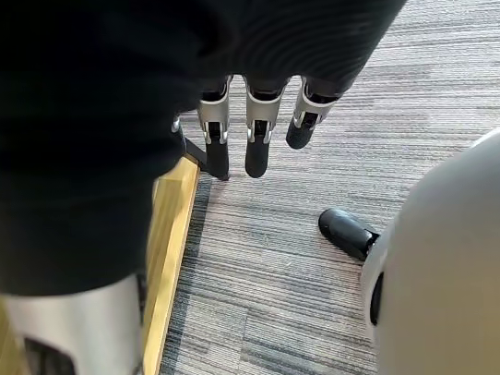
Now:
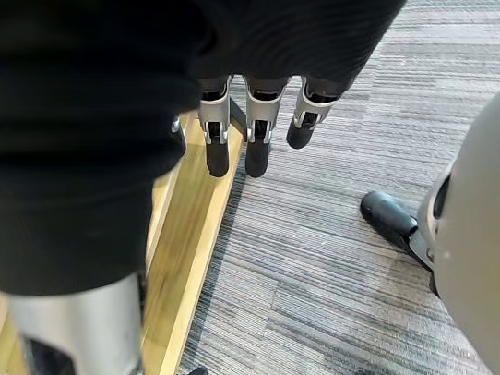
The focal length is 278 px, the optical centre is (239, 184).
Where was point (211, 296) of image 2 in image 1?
[181, 334]
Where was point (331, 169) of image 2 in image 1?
[288, 190]
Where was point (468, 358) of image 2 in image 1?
hidden
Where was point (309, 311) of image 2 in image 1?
[281, 336]
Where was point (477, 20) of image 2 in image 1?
[405, 43]
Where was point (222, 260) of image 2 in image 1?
[190, 294]
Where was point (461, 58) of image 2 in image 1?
[394, 79]
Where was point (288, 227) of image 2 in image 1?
[253, 252]
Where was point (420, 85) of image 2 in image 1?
[360, 105]
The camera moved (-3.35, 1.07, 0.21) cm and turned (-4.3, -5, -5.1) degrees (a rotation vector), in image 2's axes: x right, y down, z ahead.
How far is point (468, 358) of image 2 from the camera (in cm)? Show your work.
In image 1: hidden, so can't triangulate
Estimated depth ≈ 43.2 cm
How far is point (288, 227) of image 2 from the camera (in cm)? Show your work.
In image 1: (253, 252)
Lens distortion: small
Corrected for the turn = (253, 252) rotated by (4.3, 5, 5.1) degrees = (272, 233)
Disparity in x = 272 - 288 = -16 px
Pixels from centre = 272 - 239 = 33 px
Depth = (focal length · move right - pixels from centre · move ahead) / disparity = (278 · (-3.35) - 33 · 0.21) / (-16) = (-931.3 - 6.93) / (-16) = -938.23 / (-16) = 58.6 cm
